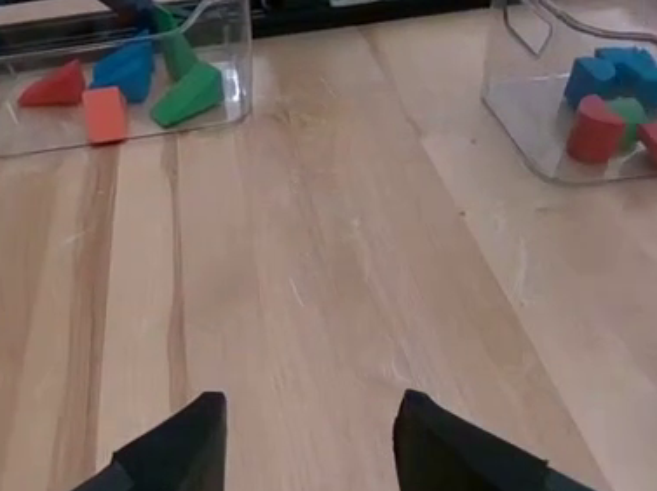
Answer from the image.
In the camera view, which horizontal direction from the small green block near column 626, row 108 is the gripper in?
Left.
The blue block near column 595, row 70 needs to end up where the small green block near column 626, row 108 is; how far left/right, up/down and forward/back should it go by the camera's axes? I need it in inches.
0.3 inches right / 1.4 inches down / 0.9 inches back.
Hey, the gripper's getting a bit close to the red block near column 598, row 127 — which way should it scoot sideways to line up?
Right.
